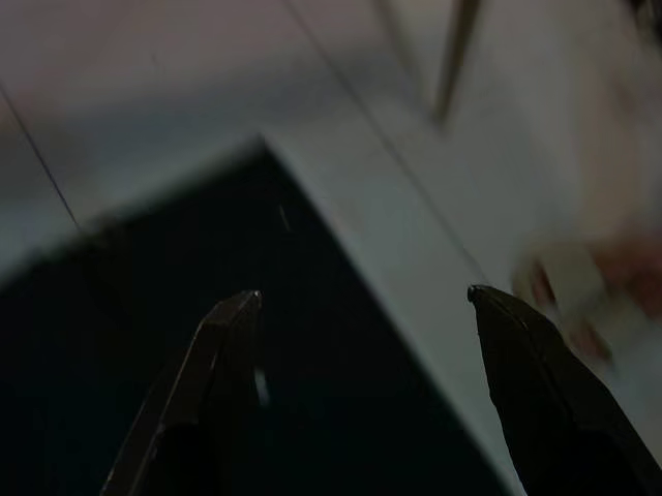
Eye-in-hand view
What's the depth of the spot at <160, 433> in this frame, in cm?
I'd say 6 centimetres.
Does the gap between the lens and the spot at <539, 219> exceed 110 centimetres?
no
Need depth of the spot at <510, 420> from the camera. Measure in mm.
Depth: 86 millimetres.
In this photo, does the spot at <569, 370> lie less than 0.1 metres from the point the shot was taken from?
yes
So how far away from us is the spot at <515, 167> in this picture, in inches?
It's roughly 33 inches from the lens.
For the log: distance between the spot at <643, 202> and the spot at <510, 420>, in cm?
Just about 96 centimetres.
